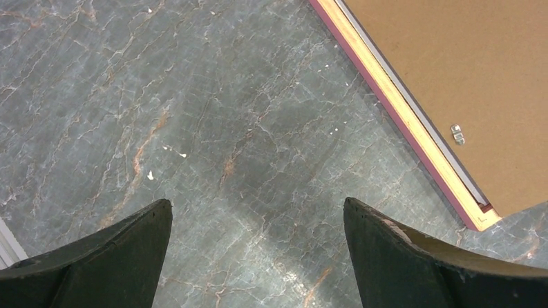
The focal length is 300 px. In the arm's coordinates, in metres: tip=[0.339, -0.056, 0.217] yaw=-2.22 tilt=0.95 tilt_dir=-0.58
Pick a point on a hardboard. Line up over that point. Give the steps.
Hardboard: at (463, 48)
Where the gripper would land: (272, 193)
Offset right in the picture ≈ 0.219 m
Offset up in the picture ≈ 0.163 m
Picture right, in the arm's axes = (cos(yaw), sin(yaw)) = (cos(-2.22), sin(-2.22)) = (-0.605, -0.797)
Picture up, in the arm's axes = (-sin(yaw), cos(yaw)) = (0.797, -0.605)
Move = offset right × picture right + offset up × picture up = 0.219 × (-0.605, -0.797) + 0.163 × (0.797, -0.605) = (-0.003, -0.273) m
Goal = tip + move = (0.339, -0.056) + (-0.003, -0.273) = (0.336, -0.329) m
Distance to move = √((-0.003)² + (-0.273)²) = 0.273 m
Already lined up (within 0.02 m)? 0.273 ≥ 0.02, so no
